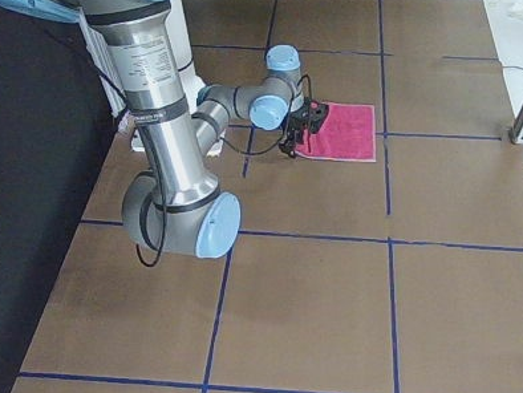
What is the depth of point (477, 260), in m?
1.207
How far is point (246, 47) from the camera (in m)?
1.721
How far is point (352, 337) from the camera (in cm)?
108.7
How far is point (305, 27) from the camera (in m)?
1.801
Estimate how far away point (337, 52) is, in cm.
171.3
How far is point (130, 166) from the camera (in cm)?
138.0
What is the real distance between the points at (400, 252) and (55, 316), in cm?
82.8
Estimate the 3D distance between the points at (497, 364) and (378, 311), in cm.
27.4
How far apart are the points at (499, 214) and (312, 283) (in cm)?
54.2
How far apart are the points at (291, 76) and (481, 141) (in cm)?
64.7
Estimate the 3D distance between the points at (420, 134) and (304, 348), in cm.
77.0
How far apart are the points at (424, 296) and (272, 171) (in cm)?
54.0
